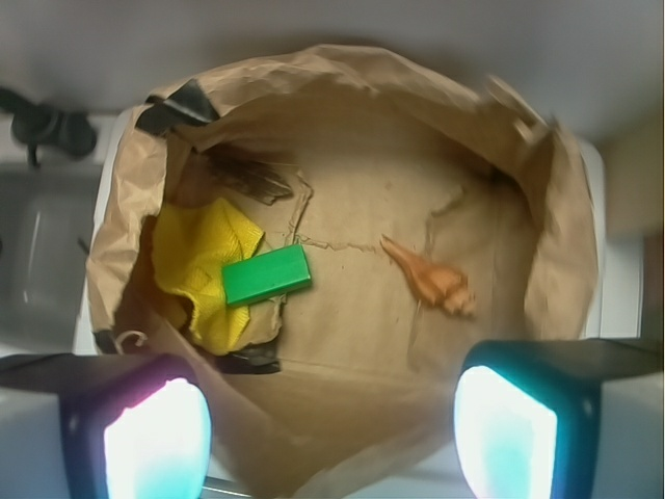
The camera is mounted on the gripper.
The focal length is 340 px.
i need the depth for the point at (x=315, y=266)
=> About 26.6 cm.
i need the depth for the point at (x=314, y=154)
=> About 27.2 cm.
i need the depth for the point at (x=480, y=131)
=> About 19.0 cm.
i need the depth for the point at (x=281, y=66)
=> About 17.3 cm.
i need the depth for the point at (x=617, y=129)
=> About 22.9 cm.
